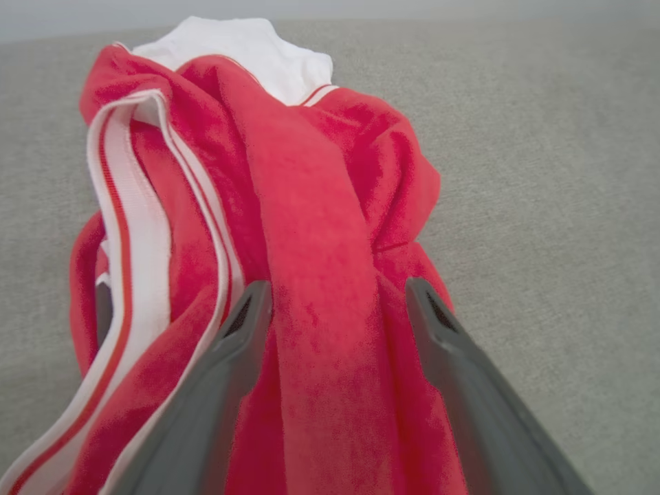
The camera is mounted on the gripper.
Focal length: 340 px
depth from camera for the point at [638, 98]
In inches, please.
11.8 in

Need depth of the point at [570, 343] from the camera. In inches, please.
7.4 in

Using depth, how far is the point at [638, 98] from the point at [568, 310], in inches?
10.1 in

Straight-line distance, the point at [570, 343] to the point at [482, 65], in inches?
9.8 in

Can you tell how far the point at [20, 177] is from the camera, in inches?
8.6 in

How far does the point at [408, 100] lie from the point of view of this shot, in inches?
10.5 in

